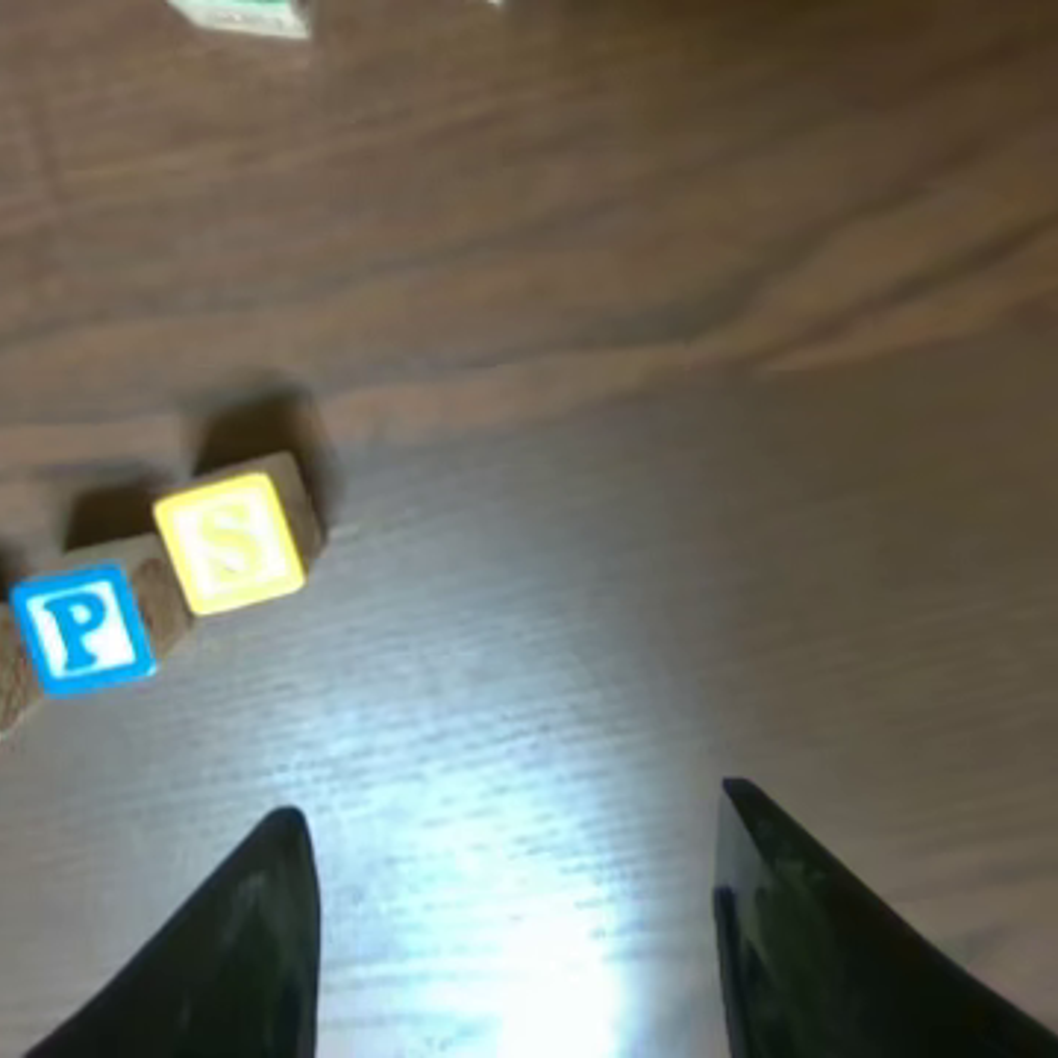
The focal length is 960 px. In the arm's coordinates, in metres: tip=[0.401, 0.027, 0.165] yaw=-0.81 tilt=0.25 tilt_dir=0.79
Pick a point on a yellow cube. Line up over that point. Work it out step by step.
Yellow cube: at (239, 524)
Where the gripper would land: (496, 541)
Offset right in the picture ~ -0.061 m
Offset up in the picture ~ 0.010 m
Picture right, in the arm's axes = (cos(yaw), sin(yaw)) = (cos(-0.81), sin(-0.81)) = (0.689, -0.724)
Picture up, in the arm's axes = (-sin(yaw), cos(yaw)) = (0.724, 0.689)
Move = offset right * picture right + offset up * picture up = -0.061 * (0.689, -0.724) + 0.010 * (0.724, 0.689) = (-0.035, 0.051) m
New position = tip + move = (0.401, 0.027) + (-0.035, 0.051) = (0.366, 0.078) m
Length of the move = sqrt((-0.035)**2 + 0.051**2) = 0.062 m
Lined up before moving (within 0.02 m)? 0.062 >= 0.02, so no
